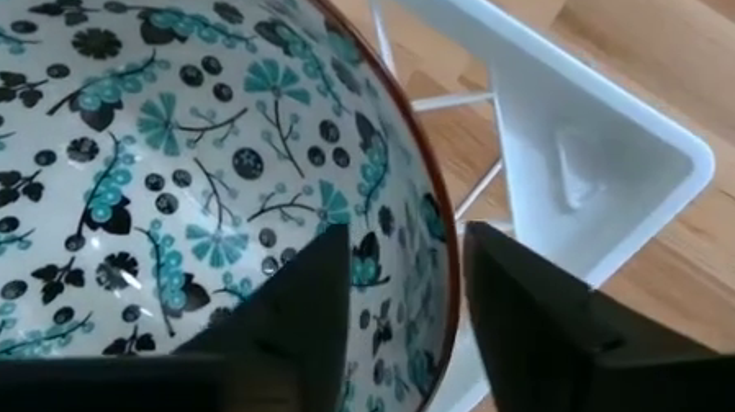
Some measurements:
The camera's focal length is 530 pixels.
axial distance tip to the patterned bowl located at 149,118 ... 35mm.
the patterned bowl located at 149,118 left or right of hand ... Left.
